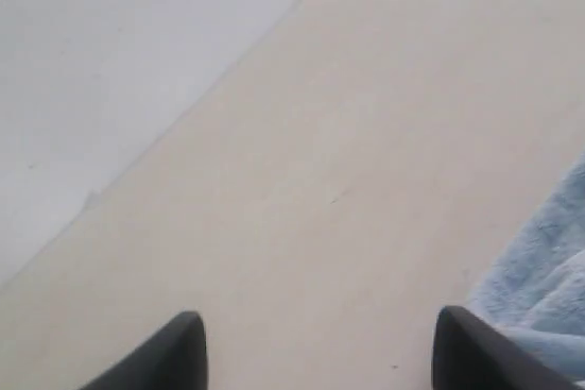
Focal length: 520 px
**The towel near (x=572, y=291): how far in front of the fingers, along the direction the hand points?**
Approximately 13.2 centimeters.

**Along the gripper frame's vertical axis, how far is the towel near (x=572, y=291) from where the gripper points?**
4.7 centimeters down.

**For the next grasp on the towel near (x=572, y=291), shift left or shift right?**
Right.

